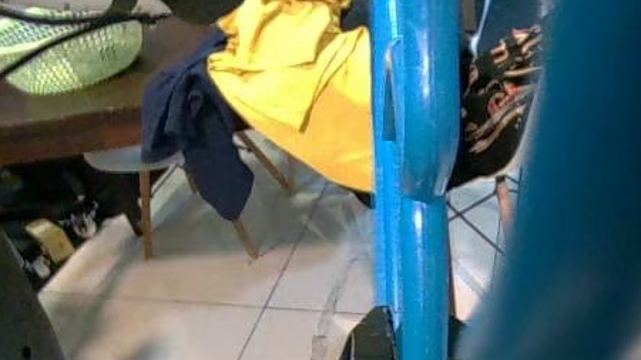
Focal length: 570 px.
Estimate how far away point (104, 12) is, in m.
0.358
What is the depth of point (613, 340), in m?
0.074
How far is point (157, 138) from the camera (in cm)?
85.6
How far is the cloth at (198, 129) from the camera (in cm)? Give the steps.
Actual span ≈ 14.3 cm
Edge pixels: (142, 141), (236, 122)
Span in pixels = √((236 − 142)² + (141 − 122)²) = 96 px
Distance = focal length × actual span / span in pixels = 570 × 14.3 / 96 = 84.9 cm
